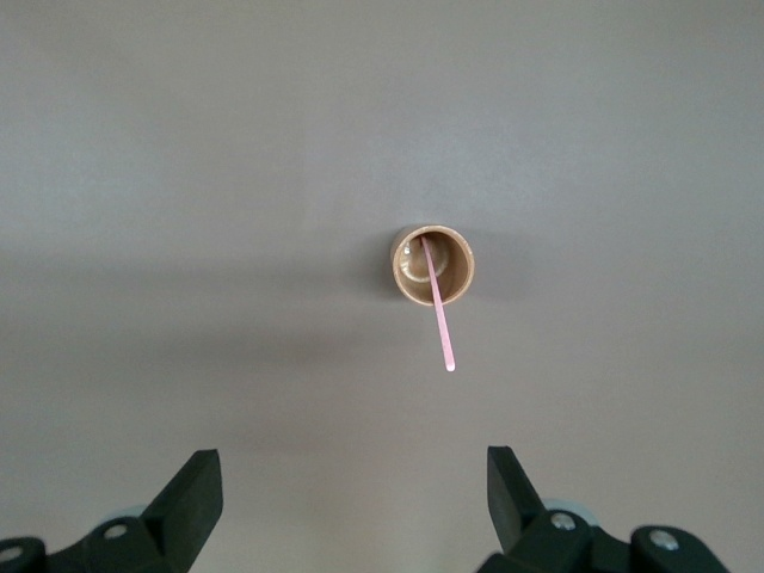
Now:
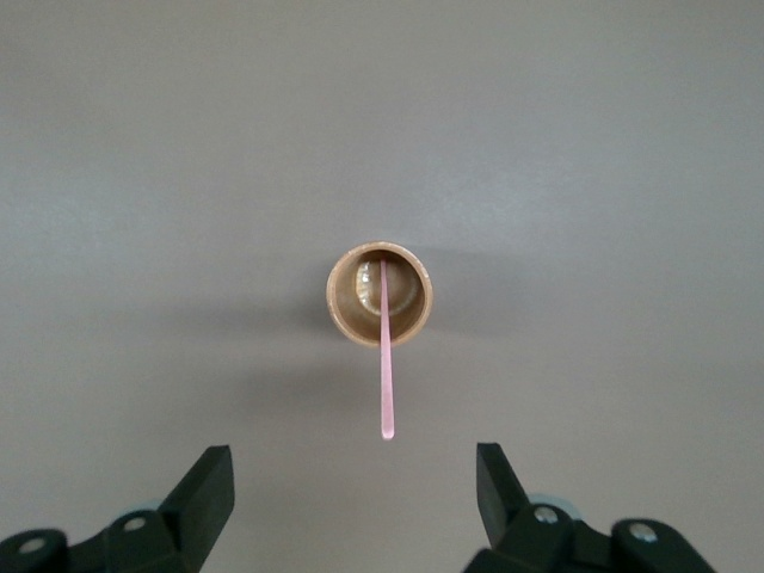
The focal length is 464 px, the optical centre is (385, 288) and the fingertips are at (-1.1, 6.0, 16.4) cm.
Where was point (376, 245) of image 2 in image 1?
[434, 227]
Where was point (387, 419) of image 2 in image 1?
[448, 357]
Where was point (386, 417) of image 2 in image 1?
[447, 356]
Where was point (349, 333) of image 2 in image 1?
[409, 295]
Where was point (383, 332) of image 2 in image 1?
[435, 294]
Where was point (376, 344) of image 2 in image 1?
[430, 304]
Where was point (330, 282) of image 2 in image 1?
[396, 255]
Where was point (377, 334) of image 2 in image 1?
[430, 296]
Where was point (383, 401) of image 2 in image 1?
[444, 346]
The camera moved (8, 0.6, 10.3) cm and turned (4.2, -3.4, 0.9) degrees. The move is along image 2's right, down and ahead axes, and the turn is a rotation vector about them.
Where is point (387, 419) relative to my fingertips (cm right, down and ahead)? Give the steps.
Same point in image 1: (448, 357)
Lens distortion: small
Without the rotation = (448, 357) rotated by (-4.2, 3.4, -0.9) degrees = (479, 392)
Parallax in x = 479 - 387 = 92 px
Pixels from centre = 479 - 385 = 94 px
Depth = (focal length * move right - pixels from centre * move ahead) / parallax = (464 * 8 - 94 * 10.3) / 92 = (3712 - 968.2) / 92 = 2743.8 / 92 = 29.8 cm
Right of the camera = (x - centre x) * depth / focal length = (387 - 385) * 29.8 / 464 = 0.1 cm
Down from the camera = (y - centre y) * depth / focal length = (419 - 288) * 29.8 / 464 = 8.4 cm
Offset = (right, down, depth) - fingertips = (0.1, 8.4, 29.8) - (-1.1, 6.0, 16.4) = (1.2, 2.4, 13.4) cm
If I closed now, would that point be between the fingertips? no
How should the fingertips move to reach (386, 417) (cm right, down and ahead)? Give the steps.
Same point in image 1: (447, 356)
Lens distortion: small
Without the rotation = (447, 356) rotated by (-4.2, 3.4, -0.9) degrees = (478, 391)
Parallax in x = 478 - 386 = 92 px
Pixels from centre = 478 - 385 = 93 px
Depth = (focal length * move right - pixels from centre * move ahead) / parallax = (464 * 8 - 93 * 10.3) / 92 = (3712 - 957.9) / 92 = 2754.1 / 92 = 29.9 cm
Right of the camera = (x - centre x) * depth / focal length = (386 - 385) * 29.9 / 464 = 0.1 cm
Down from the camera = (y - centre y) * depth / focal length = (417 - 288) * 29.9 / 464 = 8.3 cm
Offset = (right, down, depth) - fingertips = (0.1, 8.3, 29.9) - (-1.1, 6.0, 16.4) = (1.2, 2.3, 13.5) cm
If I closed now, would that point be between the fingertips? no
